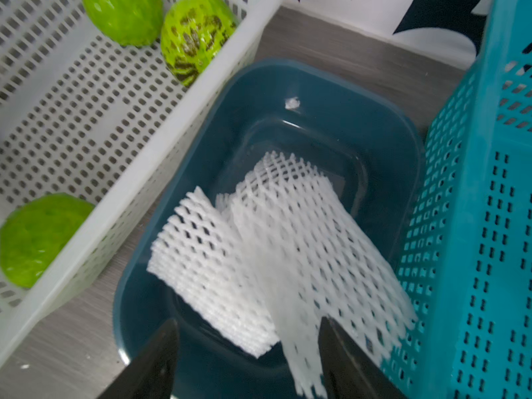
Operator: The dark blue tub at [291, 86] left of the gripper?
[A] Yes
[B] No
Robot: B
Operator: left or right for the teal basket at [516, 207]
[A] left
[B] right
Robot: B
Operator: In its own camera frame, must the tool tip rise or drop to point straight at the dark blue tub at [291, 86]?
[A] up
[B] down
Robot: A
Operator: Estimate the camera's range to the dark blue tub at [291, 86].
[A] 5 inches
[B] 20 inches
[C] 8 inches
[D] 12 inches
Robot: C
